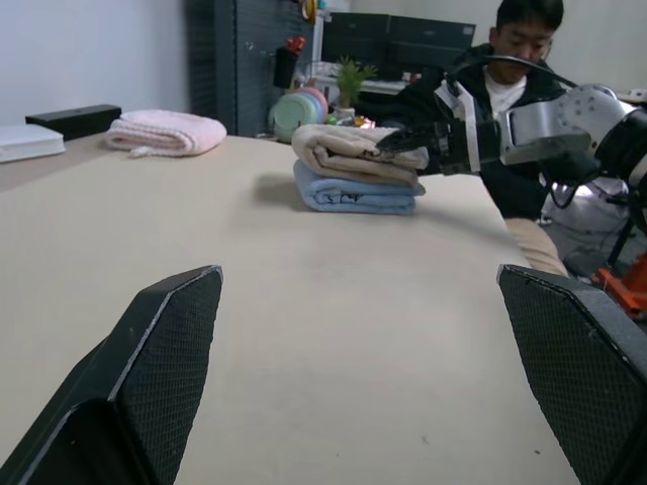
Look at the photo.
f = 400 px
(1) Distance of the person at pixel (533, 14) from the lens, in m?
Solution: Roughly 0.872 metres from the viewpoint.
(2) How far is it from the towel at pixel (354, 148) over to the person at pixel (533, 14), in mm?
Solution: Around 712 millimetres.
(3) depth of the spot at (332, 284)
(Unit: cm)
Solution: Roughly 33.5 centimetres.
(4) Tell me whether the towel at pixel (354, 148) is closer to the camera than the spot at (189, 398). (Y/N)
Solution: N
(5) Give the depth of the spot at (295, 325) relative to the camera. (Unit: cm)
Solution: The depth is 27.9 centimetres.
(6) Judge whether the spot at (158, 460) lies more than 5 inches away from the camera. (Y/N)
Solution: N
